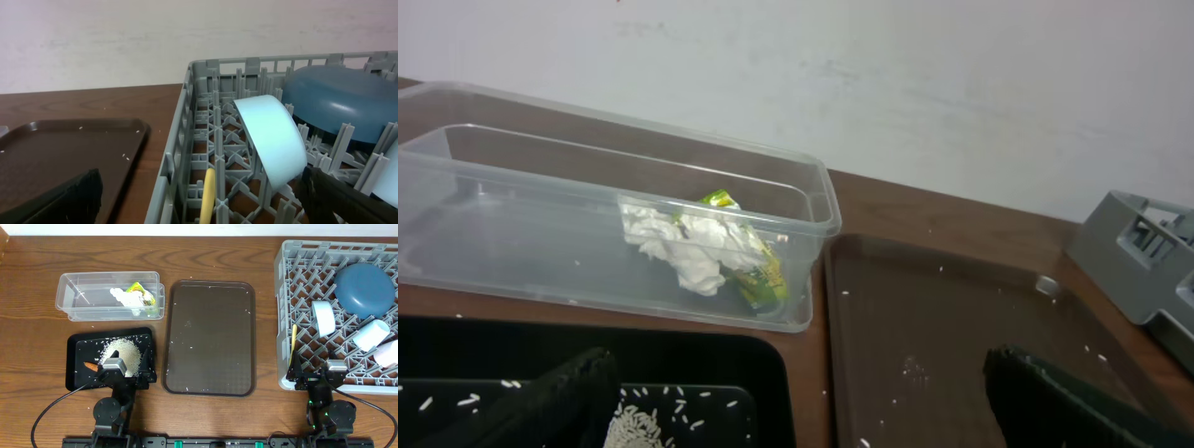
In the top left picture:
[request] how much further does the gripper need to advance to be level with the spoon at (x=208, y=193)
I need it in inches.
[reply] roughly 4.3 inches
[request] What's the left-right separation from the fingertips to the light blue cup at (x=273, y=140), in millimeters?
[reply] right: 74 millimeters
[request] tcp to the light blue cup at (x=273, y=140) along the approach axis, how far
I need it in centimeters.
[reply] roughly 9.6 centimeters
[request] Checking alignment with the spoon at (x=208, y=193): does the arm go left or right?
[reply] right
